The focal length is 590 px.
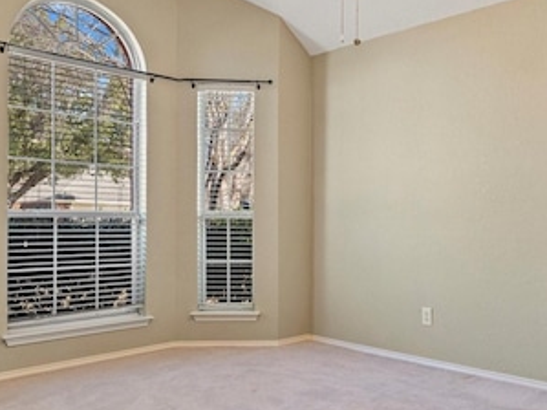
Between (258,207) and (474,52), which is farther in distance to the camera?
(258,207)

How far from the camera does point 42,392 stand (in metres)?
3.74

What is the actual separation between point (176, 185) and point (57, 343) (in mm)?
1421

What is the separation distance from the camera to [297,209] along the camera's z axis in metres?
4.93

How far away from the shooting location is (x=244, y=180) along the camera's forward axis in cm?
490

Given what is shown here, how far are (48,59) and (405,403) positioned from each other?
3.30 meters

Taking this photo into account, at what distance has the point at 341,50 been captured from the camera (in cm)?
478

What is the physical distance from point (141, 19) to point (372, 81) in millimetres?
1816

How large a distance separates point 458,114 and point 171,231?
2403 millimetres

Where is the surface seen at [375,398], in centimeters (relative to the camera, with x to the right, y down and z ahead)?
(60, 113, 333)

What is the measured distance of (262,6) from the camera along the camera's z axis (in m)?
4.82

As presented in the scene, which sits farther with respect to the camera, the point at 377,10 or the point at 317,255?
the point at 317,255

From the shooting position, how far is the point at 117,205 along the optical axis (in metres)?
4.68

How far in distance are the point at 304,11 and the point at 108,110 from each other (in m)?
1.65

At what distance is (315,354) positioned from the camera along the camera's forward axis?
14.5ft

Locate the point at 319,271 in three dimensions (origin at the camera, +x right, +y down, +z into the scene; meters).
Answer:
(0.40, 0.56, 4.92)

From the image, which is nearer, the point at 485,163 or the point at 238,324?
the point at 485,163

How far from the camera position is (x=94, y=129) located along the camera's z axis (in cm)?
459

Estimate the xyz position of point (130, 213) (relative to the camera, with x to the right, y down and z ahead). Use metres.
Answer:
(-1.05, 0.07, 4.72)

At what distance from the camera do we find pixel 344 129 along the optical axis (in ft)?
15.6

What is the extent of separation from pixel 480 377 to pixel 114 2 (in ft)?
12.3
